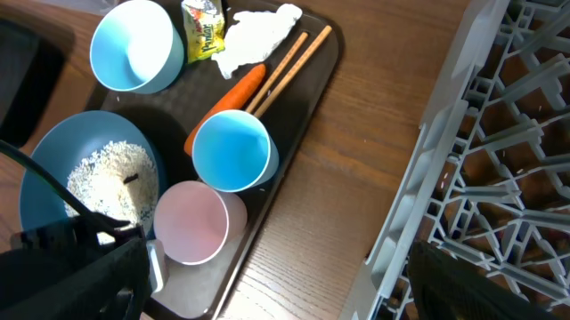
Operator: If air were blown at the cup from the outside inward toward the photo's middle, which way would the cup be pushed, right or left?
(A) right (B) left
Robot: (A)
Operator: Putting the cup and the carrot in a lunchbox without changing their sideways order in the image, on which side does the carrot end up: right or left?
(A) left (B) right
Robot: (B)
